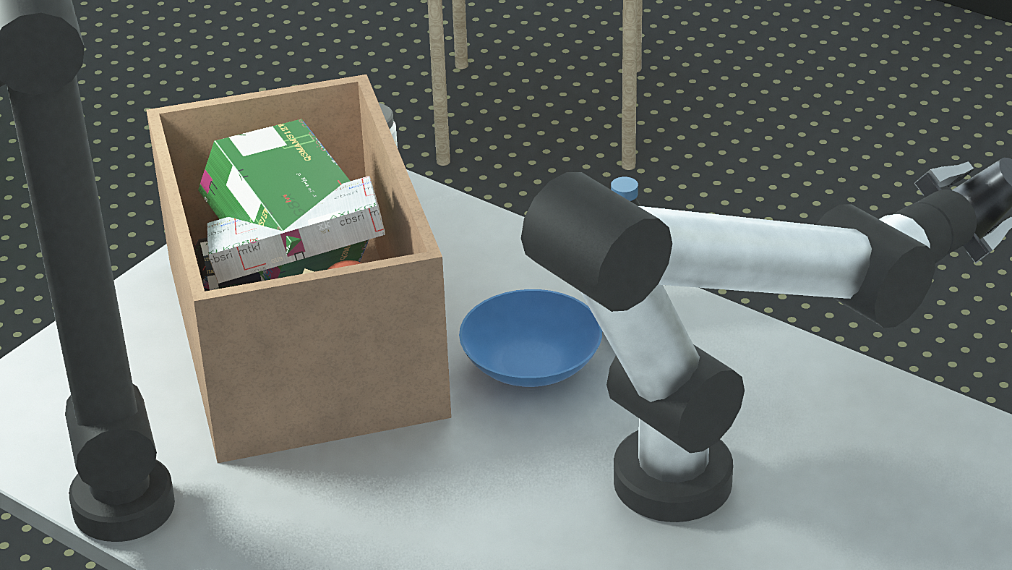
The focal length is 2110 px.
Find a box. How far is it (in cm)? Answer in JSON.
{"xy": [314, 228], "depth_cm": 226.8}
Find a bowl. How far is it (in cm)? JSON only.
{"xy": [530, 336], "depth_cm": 243.1}
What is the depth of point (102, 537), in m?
2.178
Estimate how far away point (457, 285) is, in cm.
252.1
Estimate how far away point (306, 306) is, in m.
2.187
